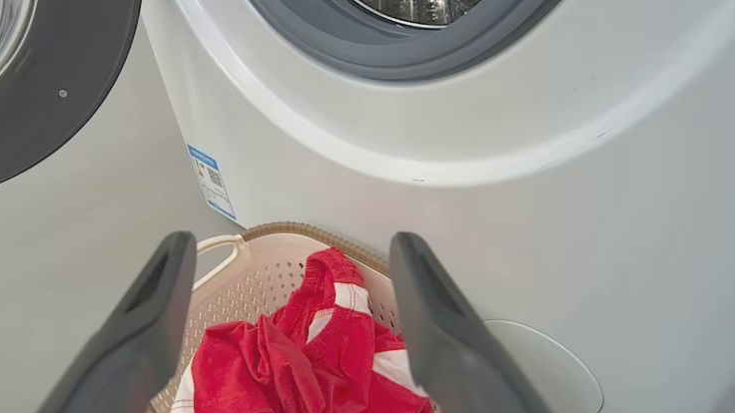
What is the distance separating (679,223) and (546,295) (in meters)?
0.115

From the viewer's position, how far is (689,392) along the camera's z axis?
1.198 feet

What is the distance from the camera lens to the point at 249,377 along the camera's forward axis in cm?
36.0

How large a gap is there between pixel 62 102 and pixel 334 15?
0.282 m

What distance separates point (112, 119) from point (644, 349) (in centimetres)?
105.4

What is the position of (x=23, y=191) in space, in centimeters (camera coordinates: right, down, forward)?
(-66.9, -3.1, 84.7)

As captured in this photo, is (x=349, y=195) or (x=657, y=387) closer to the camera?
(x=657, y=387)

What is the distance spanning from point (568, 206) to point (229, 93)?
346 millimetres

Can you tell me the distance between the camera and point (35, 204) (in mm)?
817

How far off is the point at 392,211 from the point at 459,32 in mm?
168

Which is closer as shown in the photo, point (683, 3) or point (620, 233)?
point (683, 3)

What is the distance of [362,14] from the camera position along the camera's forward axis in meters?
0.464

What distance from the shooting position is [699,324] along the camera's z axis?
13.00 inches

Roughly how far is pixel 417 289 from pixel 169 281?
4.6 cm

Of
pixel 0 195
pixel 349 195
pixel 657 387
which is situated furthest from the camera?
pixel 0 195

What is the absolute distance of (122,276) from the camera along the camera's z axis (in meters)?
0.672

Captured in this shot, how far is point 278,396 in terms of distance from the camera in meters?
0.360

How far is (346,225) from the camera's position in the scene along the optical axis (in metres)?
0.508

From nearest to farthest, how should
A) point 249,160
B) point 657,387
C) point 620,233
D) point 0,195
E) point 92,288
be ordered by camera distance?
point 620,233 → point 657,387 → point 249,160 → point 92,288 → point 0,195

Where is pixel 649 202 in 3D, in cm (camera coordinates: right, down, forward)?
(15.5, -0.3, 30.3)

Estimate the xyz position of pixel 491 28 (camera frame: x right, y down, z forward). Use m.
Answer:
(0.074, -0.111, 0.320)

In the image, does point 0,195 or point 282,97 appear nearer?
point 282,97

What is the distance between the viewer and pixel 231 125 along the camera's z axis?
0.543 m
